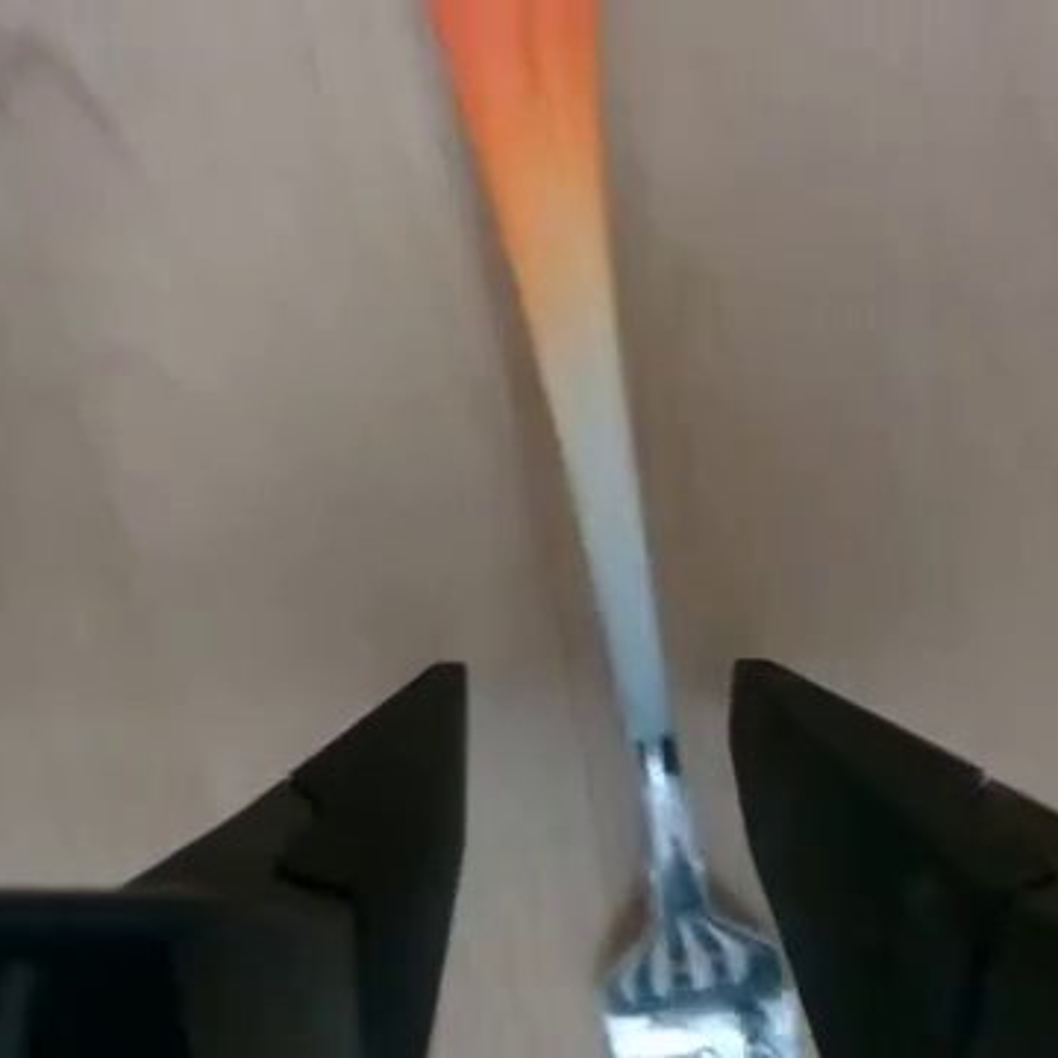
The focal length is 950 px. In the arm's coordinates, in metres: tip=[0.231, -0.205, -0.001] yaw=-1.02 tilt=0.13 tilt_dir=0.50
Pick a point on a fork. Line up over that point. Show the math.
Fork: pixel (571, 383)
Spot straight below the gripper: (595, 691)
Offset right in the image ~ -0.003 m
Offset up in the image ~ 0.035 m
Image right, in the arm's axes = (cos(yaw), sin(yaw)) = (cos(-1.02), sin(-1.02)) = (0.523, -0.852)
Image up, in the arm's axes = (-sin(yaw), cos(yaw)) = (0.852, 0.523)
Move = offset right * image right + offset up * image up = -0.003 * (0.523, -0.852) + 0.035 * (0.852, 0.523) = (0.028, 0.021) m
Goal = tip + move = (0.231, -0.205) + (0.028, 0.021) = (0.259, -0.184) m
Length of the move = sqrt(0.028**2 + 0.021**2) = 0.035 m
Lined up before the move (within 0.02 m)? 0.035 >= 0.02, so no
